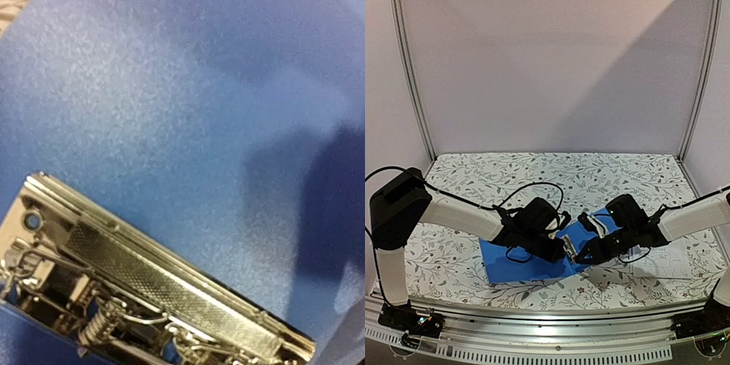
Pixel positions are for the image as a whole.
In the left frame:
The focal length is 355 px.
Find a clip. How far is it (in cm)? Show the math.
Pixel: (150, 300)
Endpoints: (123, 362), (186, 261)
Apparent span = √((186 - 123)² + (362 - 261)²) = 119 px
Physical span ≈ 3.1 cm
Depth = focal length × physical span / apparent span = 355 × 3.1 / 119 = 9.2 cm
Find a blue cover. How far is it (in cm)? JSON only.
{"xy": [191, 97], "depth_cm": 10.3}
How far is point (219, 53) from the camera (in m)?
0.11
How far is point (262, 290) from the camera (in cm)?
10.2
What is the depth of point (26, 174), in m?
0.09
